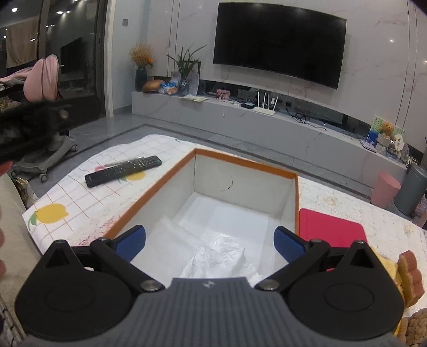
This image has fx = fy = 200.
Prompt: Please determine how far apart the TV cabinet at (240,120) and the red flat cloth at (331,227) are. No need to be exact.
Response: 64 inches.

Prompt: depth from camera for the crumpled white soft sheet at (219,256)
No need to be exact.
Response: 10 inches.

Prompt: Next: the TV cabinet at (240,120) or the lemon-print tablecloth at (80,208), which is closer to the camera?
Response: The lemon-print tablecloth.

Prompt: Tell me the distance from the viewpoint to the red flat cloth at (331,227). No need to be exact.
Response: 9 inches.

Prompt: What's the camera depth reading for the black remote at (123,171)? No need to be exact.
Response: 20 inches.

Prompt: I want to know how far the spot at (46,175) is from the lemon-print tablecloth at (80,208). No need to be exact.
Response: 44 inches.

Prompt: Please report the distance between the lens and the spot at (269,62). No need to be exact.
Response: 59 inches.

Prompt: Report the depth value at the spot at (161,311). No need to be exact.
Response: 2 inches.

